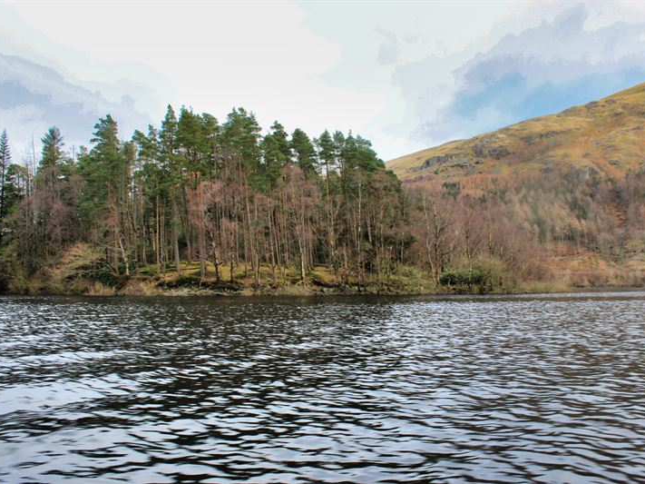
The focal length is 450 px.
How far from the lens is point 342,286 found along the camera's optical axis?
73552 mm

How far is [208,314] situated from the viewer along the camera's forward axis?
39.1 metres

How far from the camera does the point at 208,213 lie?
68118mm

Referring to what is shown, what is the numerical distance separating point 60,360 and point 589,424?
19704 millimetres

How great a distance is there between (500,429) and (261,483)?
6042 millimetres

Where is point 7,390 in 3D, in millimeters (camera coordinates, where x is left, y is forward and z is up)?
(10079, 14430, -4765)

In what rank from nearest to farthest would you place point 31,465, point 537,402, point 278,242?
point 31,465
point 537,402
point 278,242

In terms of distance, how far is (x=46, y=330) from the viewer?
93.2 ft

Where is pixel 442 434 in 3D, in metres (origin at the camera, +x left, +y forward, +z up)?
(-2.76, 10.36, -4.44)

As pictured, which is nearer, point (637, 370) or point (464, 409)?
point (464, 409)

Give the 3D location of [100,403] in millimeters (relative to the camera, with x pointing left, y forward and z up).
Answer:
(6498, 13169, -4723)

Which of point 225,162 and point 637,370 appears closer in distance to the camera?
point 637,370

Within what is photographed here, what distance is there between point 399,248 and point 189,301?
3906 cm

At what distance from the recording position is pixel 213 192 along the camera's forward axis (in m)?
66.9

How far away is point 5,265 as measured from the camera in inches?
3056

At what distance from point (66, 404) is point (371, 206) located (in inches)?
2655

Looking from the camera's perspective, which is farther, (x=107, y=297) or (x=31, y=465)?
(x=107, y=297)

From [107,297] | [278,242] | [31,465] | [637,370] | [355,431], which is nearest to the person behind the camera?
[31,465]

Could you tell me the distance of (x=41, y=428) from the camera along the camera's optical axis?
10975 millimetres

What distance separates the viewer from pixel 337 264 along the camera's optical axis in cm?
7493

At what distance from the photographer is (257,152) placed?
79.7m

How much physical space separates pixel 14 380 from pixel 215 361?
7068 mm

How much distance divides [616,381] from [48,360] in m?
22.2
